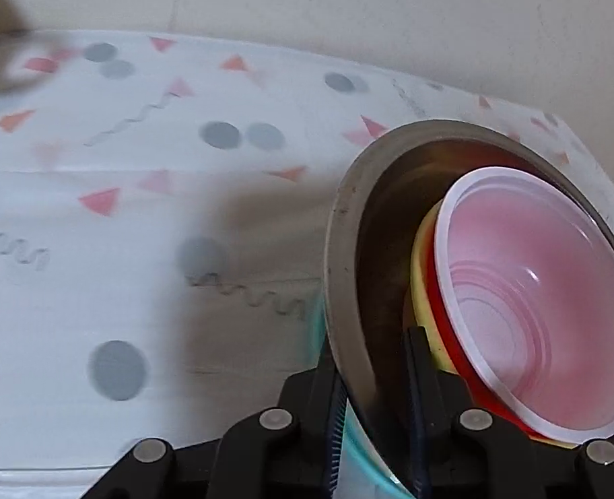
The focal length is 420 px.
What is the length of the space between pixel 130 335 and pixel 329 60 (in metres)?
0.33

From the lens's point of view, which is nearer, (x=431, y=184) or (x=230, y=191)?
(x=431, y=184)

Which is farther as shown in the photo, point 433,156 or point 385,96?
point 385,96

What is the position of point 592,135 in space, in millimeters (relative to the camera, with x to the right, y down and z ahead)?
(606, -244, 709)

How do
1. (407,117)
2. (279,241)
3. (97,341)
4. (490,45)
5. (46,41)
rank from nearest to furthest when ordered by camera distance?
1. (97,341)
2. (279,241)
3. (46,41)
4. (407,117)
5. (490,45)

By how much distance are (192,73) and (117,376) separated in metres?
0.25

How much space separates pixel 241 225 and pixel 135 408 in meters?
0.13

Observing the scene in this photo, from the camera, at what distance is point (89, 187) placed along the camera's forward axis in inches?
9.31

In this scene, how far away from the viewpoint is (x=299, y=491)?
68 millimetres

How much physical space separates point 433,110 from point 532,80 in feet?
0.86

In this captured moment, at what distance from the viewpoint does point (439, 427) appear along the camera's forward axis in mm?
75

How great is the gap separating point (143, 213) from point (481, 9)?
433mm

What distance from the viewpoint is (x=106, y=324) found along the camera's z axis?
0.20 meters

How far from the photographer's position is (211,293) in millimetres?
230

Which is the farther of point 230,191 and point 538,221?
point 230,191

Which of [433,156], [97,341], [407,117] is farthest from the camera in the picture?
[407,117]

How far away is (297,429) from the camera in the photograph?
78 millimetres

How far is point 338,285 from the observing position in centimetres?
11.1

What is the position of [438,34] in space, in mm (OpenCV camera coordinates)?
(150, -259, 429)

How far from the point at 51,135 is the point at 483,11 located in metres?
0.47

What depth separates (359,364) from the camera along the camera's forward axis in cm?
10.1

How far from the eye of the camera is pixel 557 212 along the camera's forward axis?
6.23 inches

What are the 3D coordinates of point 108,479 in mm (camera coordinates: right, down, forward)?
(-39, 42, 62)
